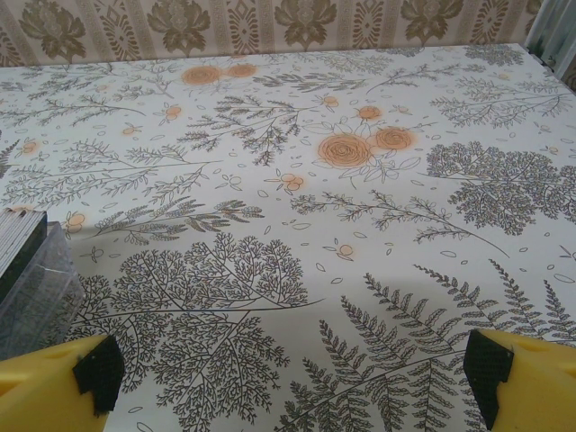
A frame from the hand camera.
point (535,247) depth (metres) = 0.205
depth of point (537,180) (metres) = 0.241
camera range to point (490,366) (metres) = 0.083
